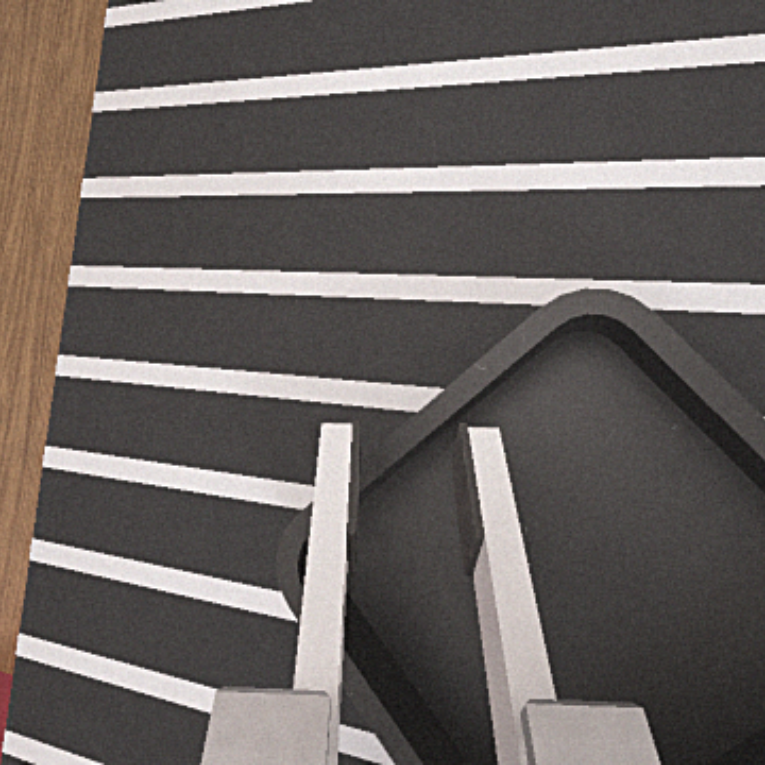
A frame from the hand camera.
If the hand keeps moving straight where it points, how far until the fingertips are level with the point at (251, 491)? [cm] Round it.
Something like 2 cm.

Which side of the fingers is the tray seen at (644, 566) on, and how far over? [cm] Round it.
6 cm right, more or less.

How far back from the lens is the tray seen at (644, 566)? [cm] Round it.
15 cm from the camera.

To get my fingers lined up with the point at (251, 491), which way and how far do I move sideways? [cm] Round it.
Probably 5 cm left.

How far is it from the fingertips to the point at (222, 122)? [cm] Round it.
14 cm in a straight line.

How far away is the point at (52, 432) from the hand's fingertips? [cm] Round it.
About 15 cm straight-line.

